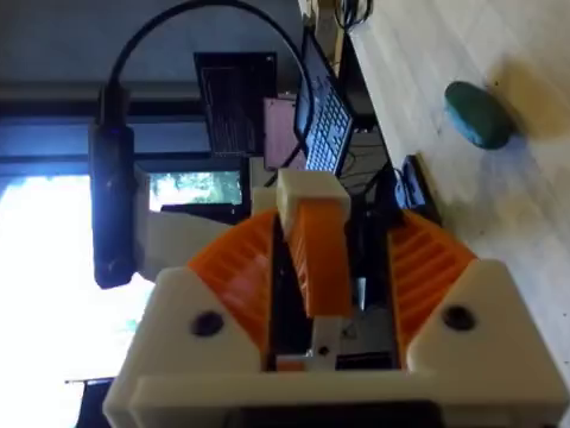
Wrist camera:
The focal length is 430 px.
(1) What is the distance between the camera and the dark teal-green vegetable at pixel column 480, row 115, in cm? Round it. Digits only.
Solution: 31
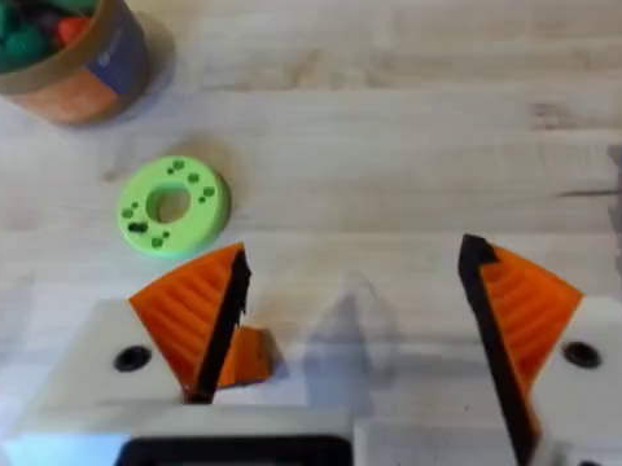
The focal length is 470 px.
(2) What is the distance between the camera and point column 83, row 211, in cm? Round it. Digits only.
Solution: 44
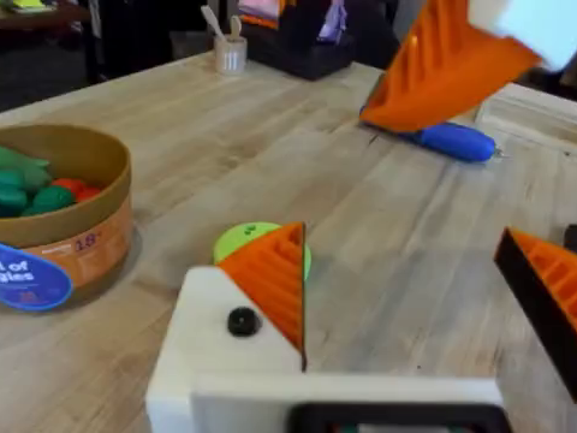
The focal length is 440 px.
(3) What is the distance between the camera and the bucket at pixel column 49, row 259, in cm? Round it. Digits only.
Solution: 30
